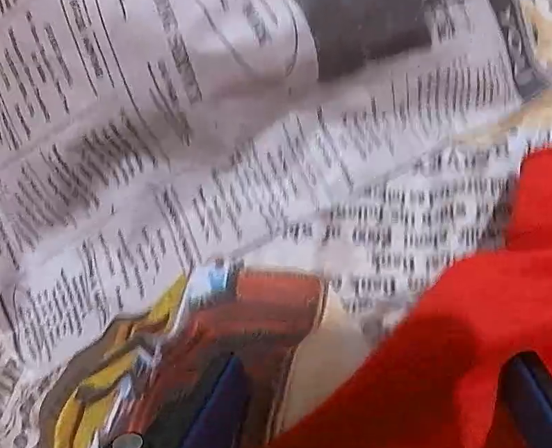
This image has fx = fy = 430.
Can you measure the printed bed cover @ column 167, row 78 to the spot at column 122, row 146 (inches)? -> Estimated: 1.2 inches.
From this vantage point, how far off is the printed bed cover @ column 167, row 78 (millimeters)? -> Somewhere near 130 millimeters.
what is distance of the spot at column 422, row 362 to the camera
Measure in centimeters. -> Approximately 9.0 centimeters.
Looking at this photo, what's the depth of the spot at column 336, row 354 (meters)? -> I'd estimate 0.116 meters.
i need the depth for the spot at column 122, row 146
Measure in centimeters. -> I'd say 14.3 centimeters.
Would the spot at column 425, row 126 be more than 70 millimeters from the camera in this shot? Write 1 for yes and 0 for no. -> 1
